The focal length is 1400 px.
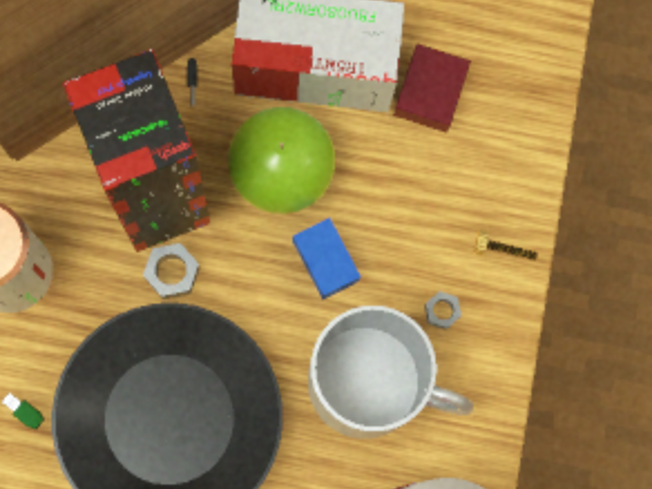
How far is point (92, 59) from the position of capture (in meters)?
1.031

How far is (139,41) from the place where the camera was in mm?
1058

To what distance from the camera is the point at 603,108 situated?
6.426 ft

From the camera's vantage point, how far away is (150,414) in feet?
3.579

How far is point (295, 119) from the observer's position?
3.514 feet
